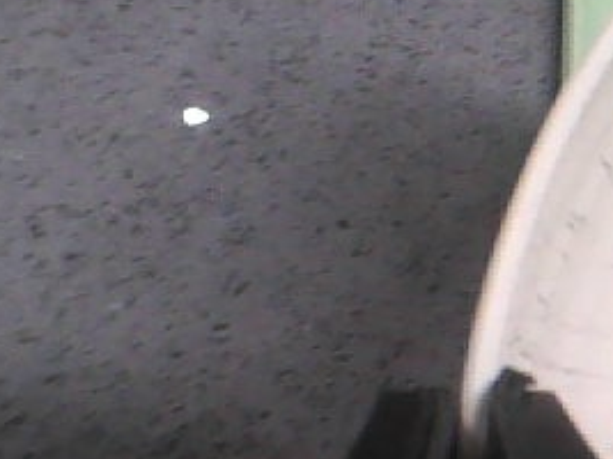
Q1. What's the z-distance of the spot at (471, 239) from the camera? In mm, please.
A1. Looking through the camera, the spot at (471, 239) is about 325 mm away.

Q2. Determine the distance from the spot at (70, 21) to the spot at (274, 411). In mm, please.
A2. Straight-line distance, the spot at (70, 21) to the spot at (274, 411): 112 mm.

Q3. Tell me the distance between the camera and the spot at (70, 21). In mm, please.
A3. The distance from the camera to the spot at (70, 21) is 297 mm.

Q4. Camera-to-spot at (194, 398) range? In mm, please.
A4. From the viewpoint of this photo, the spot at (194, 398) is 271 mm away.

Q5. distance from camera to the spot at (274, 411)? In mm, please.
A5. Along the camera's viewing axis, the spot at (274, 411) is 278 mm out.

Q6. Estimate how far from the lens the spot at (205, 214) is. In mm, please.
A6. From the lens, the spot at (205, 214) is about 292 mm away.

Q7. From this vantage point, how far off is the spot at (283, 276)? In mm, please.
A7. Measured from the camera, the spot at (283, 276) is 294 mm away.

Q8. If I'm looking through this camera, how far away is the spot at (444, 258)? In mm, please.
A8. The spot at (444, 258) appears at a camera distance of 318 mm.

